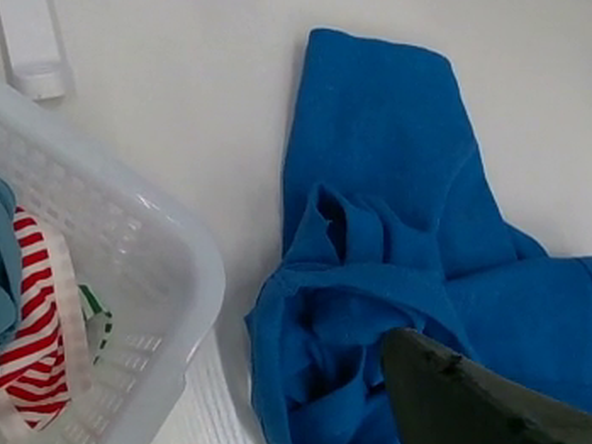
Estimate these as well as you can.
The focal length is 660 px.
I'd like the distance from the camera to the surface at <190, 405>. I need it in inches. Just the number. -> 14.2
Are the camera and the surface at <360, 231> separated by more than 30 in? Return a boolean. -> false
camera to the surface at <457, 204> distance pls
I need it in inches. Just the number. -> 15.9
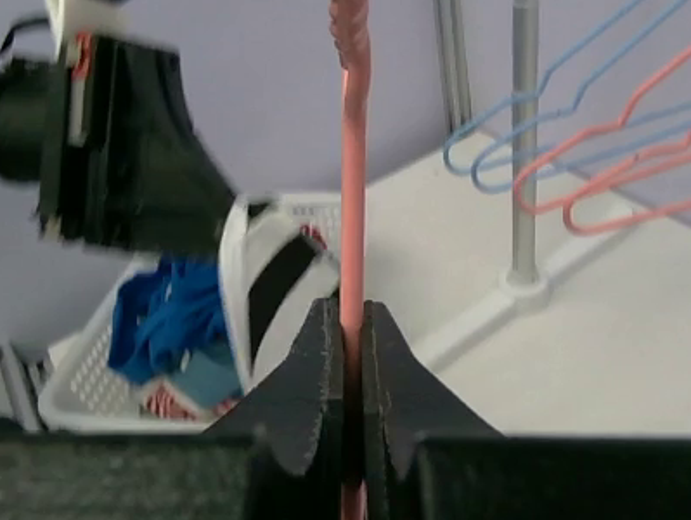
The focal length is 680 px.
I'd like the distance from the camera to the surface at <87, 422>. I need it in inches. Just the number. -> 23.3
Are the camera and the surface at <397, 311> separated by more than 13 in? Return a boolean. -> true
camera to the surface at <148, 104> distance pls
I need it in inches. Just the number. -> 12.3
